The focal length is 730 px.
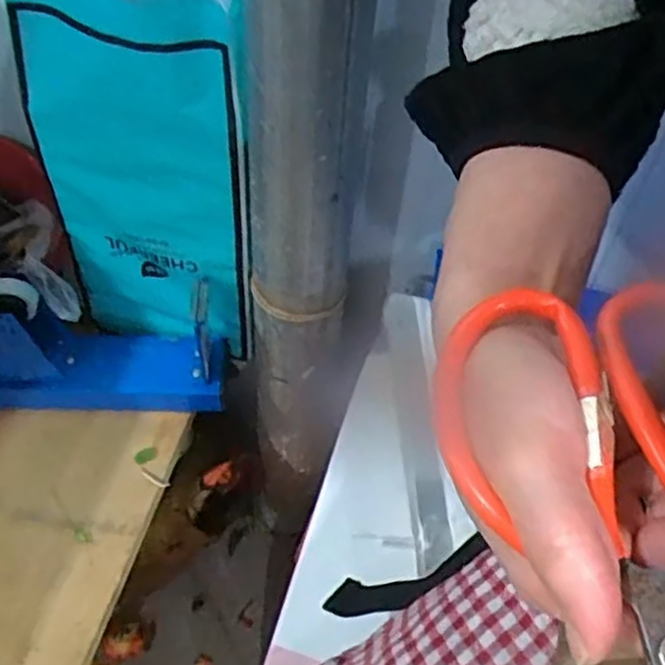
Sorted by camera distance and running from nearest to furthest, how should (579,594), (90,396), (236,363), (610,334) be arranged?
(579,594), (610,334), (90,396), (236,363)

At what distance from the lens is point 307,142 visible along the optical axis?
43.5 cm

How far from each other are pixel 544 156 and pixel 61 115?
334 mm

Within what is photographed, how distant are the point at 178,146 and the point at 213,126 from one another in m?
0.03

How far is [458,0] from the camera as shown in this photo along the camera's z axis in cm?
30.4

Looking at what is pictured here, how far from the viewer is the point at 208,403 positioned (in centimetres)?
62.6

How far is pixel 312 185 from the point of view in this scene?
463mm

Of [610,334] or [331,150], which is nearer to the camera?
[610,334]

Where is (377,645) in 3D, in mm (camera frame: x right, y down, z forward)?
(22, 155, 362)

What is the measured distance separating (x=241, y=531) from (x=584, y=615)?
0.74 m

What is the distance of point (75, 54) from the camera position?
0.43 meters

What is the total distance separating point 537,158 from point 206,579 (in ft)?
2.38

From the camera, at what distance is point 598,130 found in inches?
10.66

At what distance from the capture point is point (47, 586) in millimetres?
531

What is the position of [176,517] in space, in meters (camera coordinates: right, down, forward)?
(-0.162, 0.191, 0.758)

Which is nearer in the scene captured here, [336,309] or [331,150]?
[331,150]

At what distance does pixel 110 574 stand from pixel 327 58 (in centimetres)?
39.1

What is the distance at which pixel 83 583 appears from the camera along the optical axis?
0.53 meters

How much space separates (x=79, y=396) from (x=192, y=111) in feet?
0.90

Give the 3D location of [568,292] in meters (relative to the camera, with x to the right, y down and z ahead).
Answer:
(0.087, -0.015, 0.271)

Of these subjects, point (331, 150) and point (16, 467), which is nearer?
point (331, 150)

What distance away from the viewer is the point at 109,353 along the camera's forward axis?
635 mm

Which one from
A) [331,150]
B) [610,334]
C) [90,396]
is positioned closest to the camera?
[610,334]
